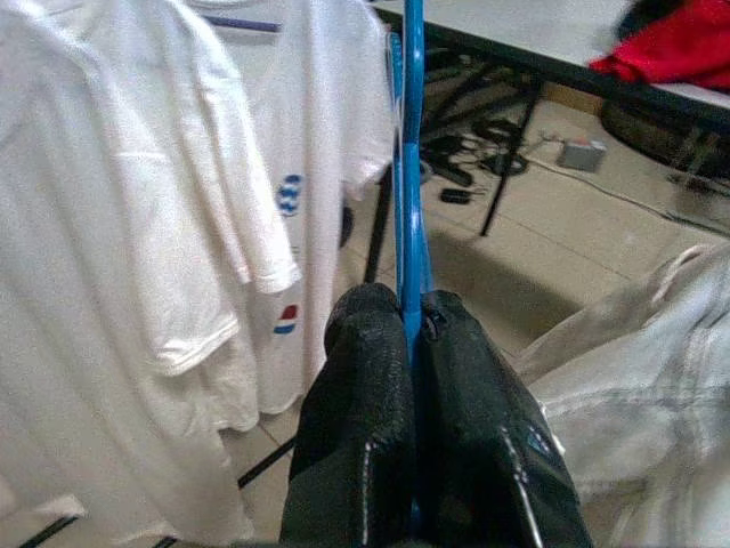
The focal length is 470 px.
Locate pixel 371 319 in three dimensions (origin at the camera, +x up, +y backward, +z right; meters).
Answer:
(-0.008, -0.080, 0.000)

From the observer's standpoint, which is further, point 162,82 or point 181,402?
point 181,402

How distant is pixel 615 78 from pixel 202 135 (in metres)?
0.490

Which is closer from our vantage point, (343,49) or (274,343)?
(343,49)

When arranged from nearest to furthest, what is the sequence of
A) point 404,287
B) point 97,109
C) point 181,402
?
1. point 404,287
2. point 97,109
3. point 181,402

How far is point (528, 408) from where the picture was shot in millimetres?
65

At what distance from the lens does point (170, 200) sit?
1.298 feet

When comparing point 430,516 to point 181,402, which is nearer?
point 430,516

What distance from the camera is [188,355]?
0.448 m

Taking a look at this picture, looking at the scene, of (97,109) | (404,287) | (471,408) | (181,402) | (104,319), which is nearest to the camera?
(471,408)

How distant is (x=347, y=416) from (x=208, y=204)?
385 millimetres

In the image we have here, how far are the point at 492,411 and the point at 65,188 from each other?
1.334 feet

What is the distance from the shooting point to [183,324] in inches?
17.18

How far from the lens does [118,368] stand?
50.0 cm

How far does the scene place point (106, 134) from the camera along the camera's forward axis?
34.5 cm

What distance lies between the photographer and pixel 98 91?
0.323 metres

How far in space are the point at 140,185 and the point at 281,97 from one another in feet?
0.556

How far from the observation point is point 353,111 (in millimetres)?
513

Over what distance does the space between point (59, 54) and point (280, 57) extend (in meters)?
0.199

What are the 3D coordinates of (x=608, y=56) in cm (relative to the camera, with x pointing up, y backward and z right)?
(26.5, -55.7, 29.1)

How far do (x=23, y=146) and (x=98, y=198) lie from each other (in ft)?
0.196

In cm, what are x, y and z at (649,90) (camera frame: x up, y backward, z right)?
(22.0, -54.9, 33.5)

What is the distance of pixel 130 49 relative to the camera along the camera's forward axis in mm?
339
